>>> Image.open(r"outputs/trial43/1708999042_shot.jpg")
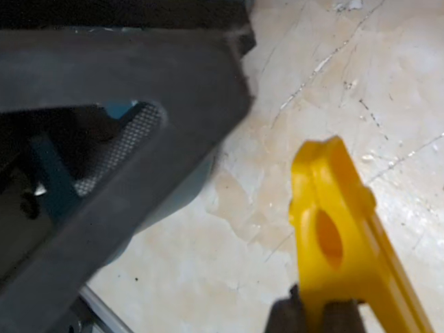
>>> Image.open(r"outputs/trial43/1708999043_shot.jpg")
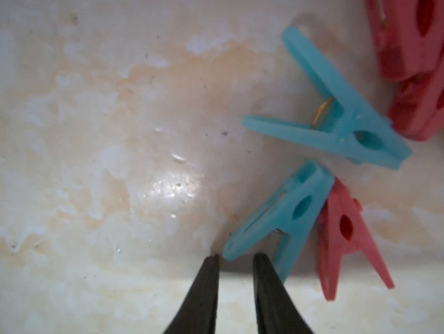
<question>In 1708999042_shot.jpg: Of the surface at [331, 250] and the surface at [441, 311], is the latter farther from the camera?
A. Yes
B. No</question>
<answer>A</answer>
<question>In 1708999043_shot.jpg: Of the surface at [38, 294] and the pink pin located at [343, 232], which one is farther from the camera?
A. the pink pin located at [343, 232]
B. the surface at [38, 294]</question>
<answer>B</answer>
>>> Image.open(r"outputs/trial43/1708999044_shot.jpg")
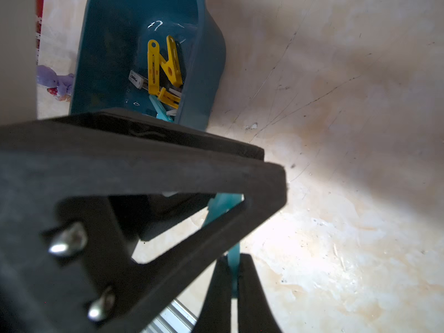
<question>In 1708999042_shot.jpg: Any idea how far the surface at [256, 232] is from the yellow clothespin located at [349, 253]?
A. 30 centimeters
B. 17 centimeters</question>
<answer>B</answer>
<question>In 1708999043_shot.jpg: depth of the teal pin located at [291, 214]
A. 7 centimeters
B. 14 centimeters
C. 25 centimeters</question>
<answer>A</answer>
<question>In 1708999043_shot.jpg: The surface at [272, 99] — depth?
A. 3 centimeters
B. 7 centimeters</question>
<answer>B</answer>
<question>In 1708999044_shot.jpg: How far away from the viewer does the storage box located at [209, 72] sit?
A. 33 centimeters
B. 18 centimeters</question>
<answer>B</answer>
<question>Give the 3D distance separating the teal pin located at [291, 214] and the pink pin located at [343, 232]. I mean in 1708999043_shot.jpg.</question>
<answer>2 centimeters.</answer>
